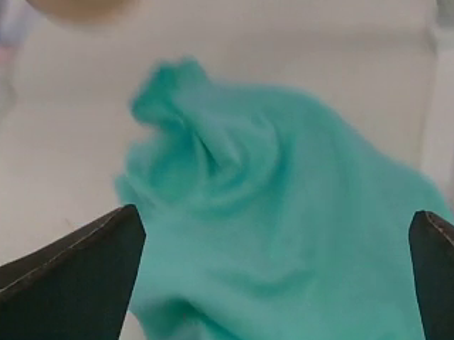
**Question:** Which direction, left or right, aligns the end effector with the t-shirt at (270,241)?
**Answer:** left

**Question:** How much further along its pointing direction must the tool tip go to reach the level of the t-shirt at (270,241)? (Unit: cm)
**Answer:** 15.8 centimetres

